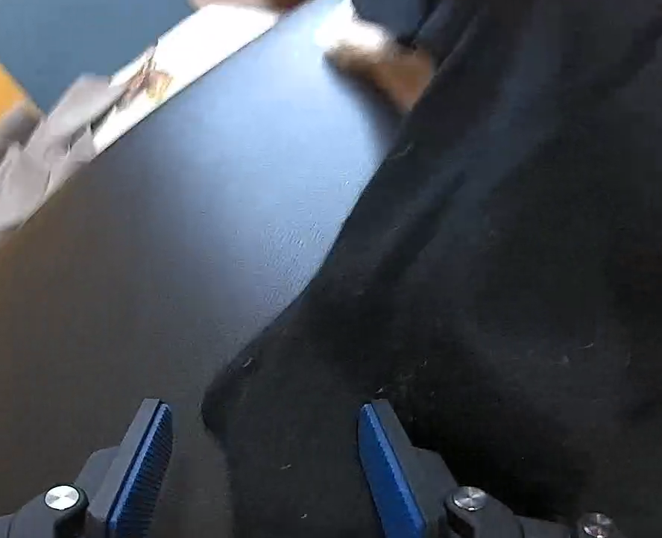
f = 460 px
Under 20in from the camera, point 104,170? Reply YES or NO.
YES
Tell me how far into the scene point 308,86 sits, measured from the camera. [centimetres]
~30.6cm
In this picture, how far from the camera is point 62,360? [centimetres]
~21.6cm
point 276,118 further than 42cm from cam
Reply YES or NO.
NO
